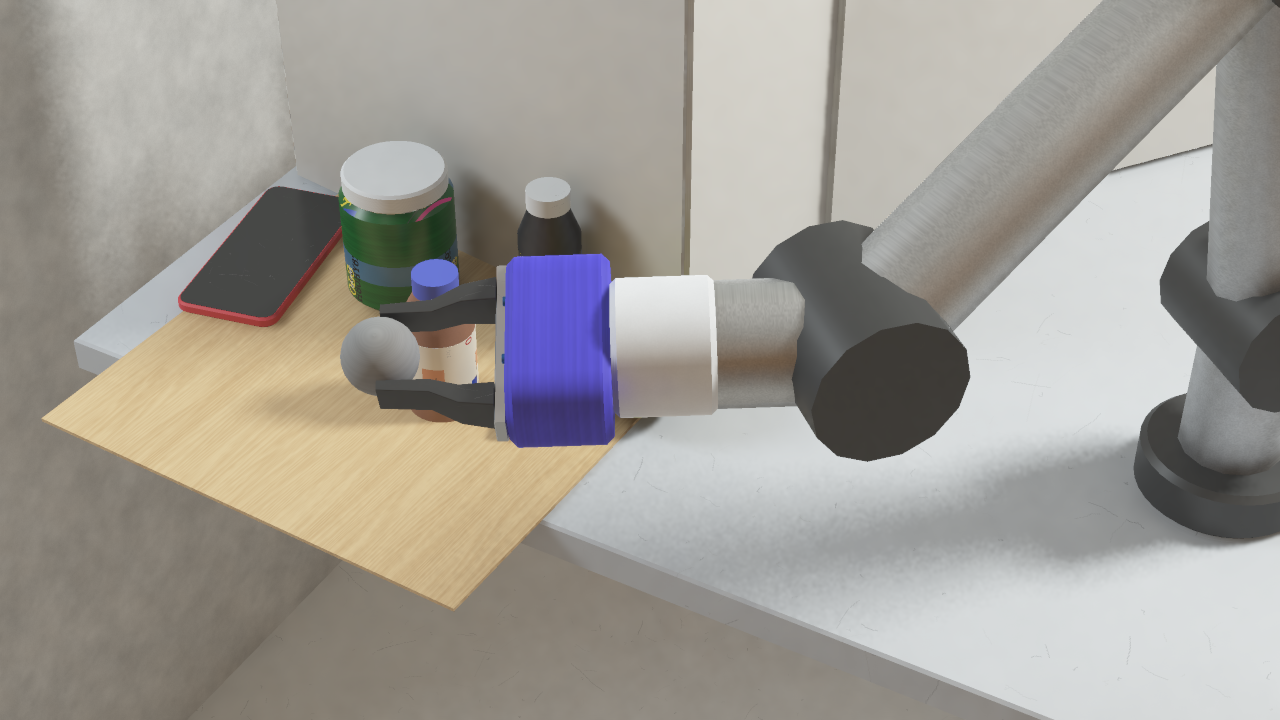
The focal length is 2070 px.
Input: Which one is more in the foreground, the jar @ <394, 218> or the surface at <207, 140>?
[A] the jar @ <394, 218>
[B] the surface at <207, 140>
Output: A
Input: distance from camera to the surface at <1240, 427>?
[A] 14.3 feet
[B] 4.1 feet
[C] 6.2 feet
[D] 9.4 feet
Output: B
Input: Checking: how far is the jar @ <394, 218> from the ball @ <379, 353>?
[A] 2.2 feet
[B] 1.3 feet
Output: B
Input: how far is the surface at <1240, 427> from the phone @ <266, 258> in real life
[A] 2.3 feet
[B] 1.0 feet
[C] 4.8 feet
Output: A
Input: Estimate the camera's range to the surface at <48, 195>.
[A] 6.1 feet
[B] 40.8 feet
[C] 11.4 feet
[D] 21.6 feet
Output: A
